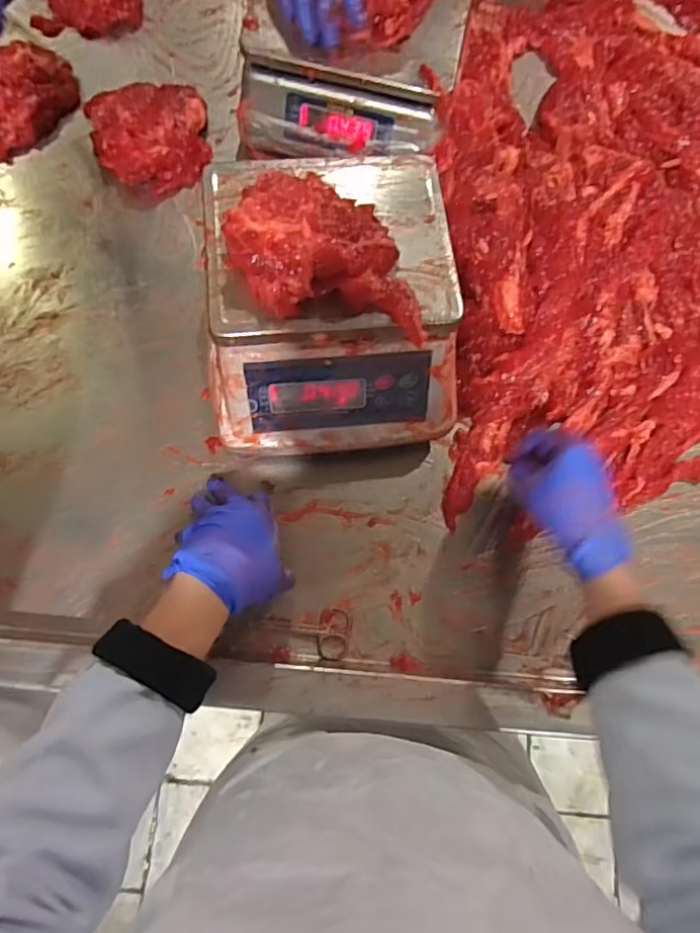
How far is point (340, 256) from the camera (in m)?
0.433
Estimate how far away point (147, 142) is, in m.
0.637
